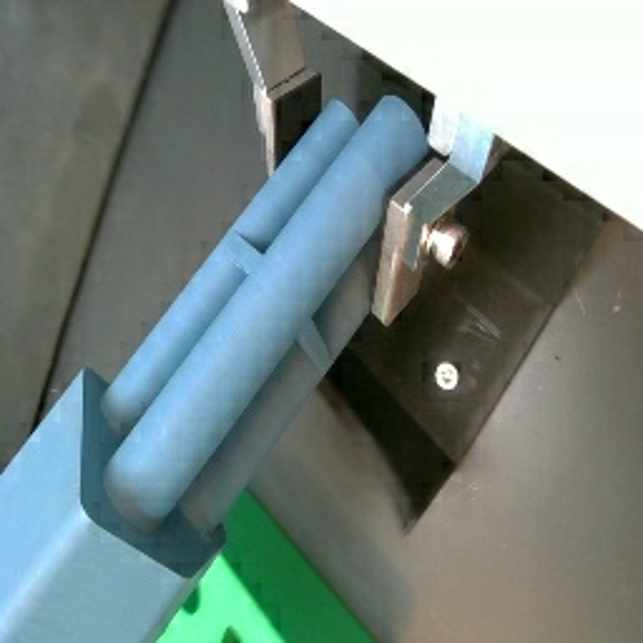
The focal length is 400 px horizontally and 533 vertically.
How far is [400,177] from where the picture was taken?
0.388 feet

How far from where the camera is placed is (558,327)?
176 mm

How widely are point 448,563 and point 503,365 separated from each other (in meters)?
0.081

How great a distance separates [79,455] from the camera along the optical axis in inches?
4.11

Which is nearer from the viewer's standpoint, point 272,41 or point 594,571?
point 272,41

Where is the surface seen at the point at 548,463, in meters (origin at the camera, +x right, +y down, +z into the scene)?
(0.106, 0.047, 0.177)

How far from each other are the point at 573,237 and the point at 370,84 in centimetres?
11.0

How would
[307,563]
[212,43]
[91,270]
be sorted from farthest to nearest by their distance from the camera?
1. [91,270]
2. [212,43]
3. [307,563]

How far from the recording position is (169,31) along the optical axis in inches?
12.60

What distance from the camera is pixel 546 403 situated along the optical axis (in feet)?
0.583

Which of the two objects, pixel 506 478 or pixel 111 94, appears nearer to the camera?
pixel 506 478

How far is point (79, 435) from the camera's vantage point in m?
0.111

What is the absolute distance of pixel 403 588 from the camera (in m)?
0.210

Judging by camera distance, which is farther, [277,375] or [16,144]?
[16,144]

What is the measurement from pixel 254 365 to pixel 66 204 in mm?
327

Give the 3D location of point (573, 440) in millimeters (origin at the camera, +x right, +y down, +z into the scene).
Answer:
(115, 39, 172)

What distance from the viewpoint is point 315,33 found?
24.7 cm

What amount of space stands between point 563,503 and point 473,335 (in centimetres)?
6.8

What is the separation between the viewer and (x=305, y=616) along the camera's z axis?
207 millimetres

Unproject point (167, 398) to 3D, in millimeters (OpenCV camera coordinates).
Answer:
(-40, 15, 106)

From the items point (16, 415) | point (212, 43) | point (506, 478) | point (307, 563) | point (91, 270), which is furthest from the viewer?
point (16, 415)

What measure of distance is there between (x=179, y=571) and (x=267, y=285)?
2.46 inches

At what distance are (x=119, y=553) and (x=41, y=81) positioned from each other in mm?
335
